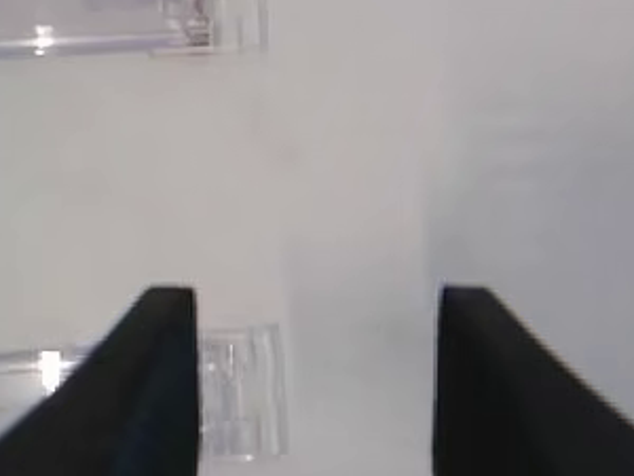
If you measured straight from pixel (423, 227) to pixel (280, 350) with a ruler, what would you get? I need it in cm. about 5.9 cm
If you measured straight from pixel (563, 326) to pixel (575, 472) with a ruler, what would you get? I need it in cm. about 25.3 cm
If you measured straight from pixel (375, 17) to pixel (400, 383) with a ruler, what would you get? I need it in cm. about 11.6 cm
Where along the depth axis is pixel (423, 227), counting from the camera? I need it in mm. about 326 mm
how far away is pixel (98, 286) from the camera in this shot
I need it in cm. about 32.5 cm
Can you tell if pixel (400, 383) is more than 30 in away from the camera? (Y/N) N
